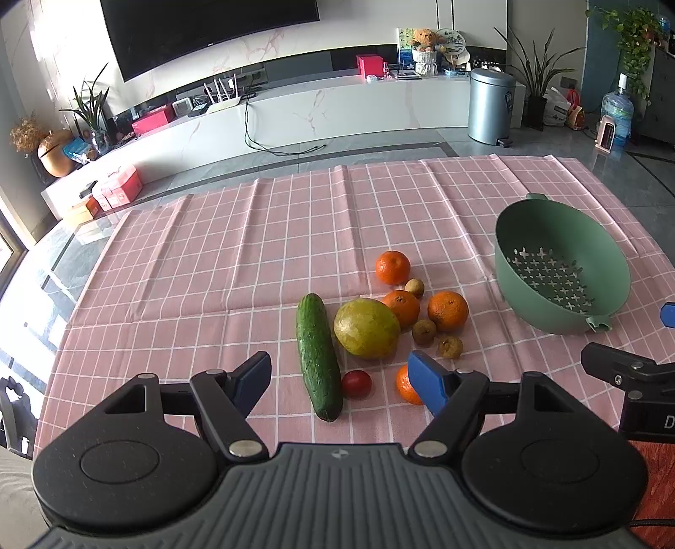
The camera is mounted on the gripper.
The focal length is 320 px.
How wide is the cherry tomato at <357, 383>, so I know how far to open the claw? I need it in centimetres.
approx. 3.1 centimetres

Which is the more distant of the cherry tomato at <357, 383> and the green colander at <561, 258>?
the green colander

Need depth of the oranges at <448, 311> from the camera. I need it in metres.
approx. 0.323 metres

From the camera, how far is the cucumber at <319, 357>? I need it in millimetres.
approx. 306 millimetres

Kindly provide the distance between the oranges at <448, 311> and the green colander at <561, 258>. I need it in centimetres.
approx. 22.7 centimetres

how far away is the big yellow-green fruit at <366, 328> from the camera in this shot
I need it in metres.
approx. 0.298 metres

